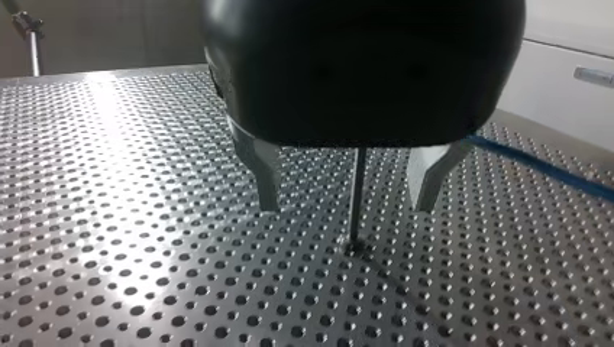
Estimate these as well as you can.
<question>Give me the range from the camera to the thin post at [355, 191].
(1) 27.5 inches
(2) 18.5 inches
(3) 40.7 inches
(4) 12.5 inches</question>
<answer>4</answer>
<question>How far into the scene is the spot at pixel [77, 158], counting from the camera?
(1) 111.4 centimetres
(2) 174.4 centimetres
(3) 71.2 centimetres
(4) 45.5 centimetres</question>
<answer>4</answer>
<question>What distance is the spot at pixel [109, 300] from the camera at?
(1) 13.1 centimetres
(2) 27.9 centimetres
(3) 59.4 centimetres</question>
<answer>2</answer>
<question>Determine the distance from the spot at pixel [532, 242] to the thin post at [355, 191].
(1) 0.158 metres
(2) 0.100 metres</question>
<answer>1</answer>
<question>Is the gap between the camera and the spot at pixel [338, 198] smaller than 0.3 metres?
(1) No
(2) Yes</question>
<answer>1</answer>
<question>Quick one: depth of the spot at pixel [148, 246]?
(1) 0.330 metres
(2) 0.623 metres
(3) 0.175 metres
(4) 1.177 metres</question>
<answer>1</answer>
